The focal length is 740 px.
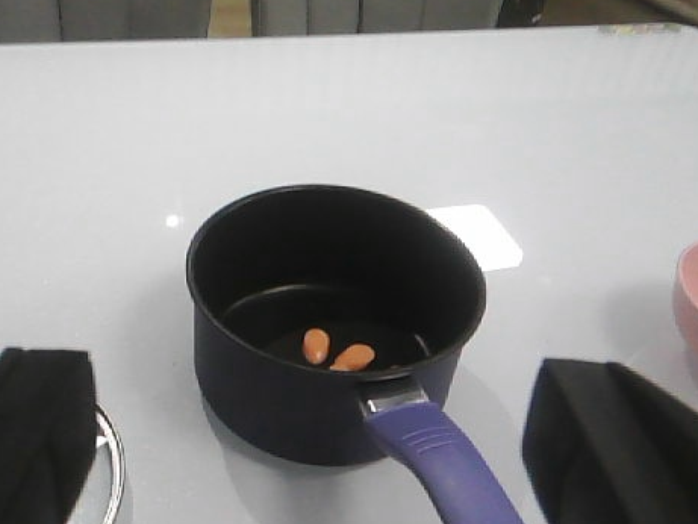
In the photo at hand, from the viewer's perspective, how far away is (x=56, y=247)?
1.754 ft

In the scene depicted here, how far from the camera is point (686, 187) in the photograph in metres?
0.72

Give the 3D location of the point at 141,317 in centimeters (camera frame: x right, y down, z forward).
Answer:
(-13.7, 3.7, 48.6)

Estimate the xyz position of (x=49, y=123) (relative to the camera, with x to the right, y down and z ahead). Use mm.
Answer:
(-278, -128, 672)

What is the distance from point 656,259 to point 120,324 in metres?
0.42

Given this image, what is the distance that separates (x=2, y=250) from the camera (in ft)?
1.72

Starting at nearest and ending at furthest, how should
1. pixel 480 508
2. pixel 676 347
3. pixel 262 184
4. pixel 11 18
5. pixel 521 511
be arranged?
pixel 480 508, pixel 521 511, pixel 676 347, pixel 262 184, pixel 11 18

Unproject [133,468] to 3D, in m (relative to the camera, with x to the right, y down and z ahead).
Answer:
(-0.116, 0.111, 0.401)

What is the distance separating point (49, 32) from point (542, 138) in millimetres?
895

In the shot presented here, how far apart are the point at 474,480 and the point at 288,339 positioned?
0.20 m

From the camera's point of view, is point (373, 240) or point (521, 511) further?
point (373, 240)

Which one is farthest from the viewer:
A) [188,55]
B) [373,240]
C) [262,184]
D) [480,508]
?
[188,55]

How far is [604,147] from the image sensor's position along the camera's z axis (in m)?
0.77

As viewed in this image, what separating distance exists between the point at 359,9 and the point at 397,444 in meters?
1.19

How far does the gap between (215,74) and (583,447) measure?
2.482 feet

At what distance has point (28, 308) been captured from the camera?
1.585 ft

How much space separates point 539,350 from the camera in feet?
1.68

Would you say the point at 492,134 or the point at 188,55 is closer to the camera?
the point at 492,134

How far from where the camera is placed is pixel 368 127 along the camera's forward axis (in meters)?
0.74

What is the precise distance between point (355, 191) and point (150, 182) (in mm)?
222

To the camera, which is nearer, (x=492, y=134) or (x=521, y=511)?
(x=521, y=511)

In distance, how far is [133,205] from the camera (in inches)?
23.17

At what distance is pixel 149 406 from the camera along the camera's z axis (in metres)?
0.43
